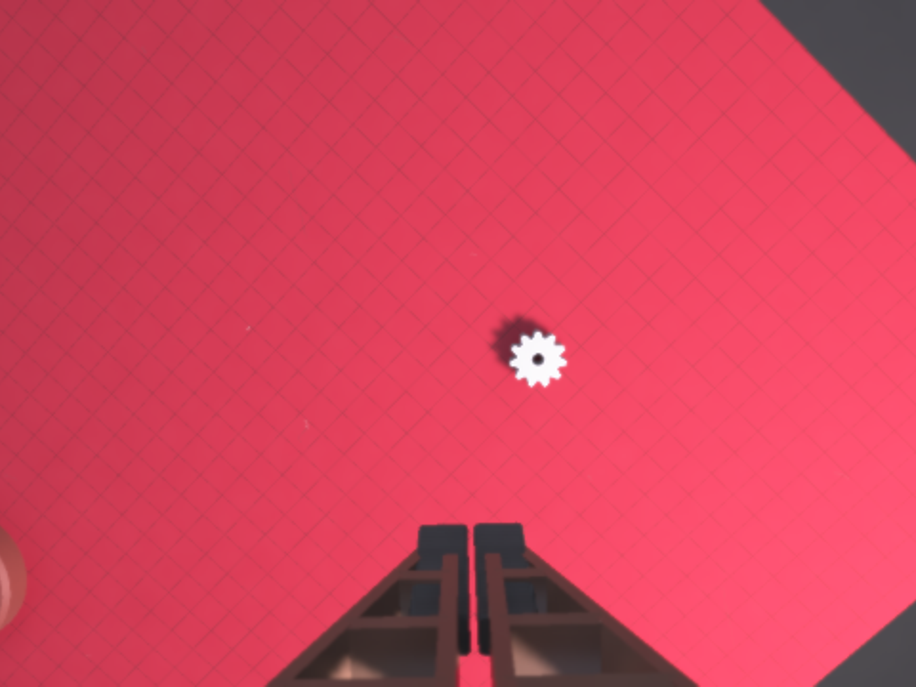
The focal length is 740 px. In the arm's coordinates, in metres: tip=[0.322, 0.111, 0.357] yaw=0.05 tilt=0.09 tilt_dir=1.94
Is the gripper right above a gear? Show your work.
Gear: at (542, 365)
Where the gripper would land: (479, 332)
Gap right in the image ≈ 0.035 m
Gap up in the image ≈ -0.018 m
Image right, in the arm's axes = (cos(yaw), sin(yaw)) = (cos(0.05), sin(0.05)) = (0.999, 0.050)
Image up, in the arm's axes = (-sin(yaw), cos(yaw)) = (-0.050, 0.999)
Move = gap right · image right + gap up · image up = 0.035 · (0.999, 0.050) + (-0.018) · (-0.050, 0.999) = (0.036, -0.016) m
Target = tip + move = (0.322, 0.111) + (0.036, -0.016) = (0.358, 0.095) m
Distance to move = √(0.036² + (-0.016)²) = 0.039 m
Lined up (within 0.02 m)? 0.039 ≥ 0.02, so no
